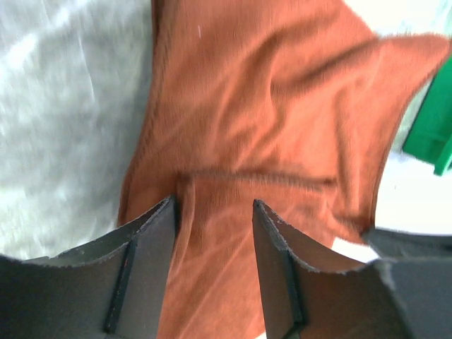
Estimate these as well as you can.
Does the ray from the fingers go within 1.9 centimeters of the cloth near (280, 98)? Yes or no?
no
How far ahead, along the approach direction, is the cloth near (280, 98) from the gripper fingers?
8.4 centimeters in the pointing direction.
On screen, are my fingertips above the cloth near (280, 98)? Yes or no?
No.
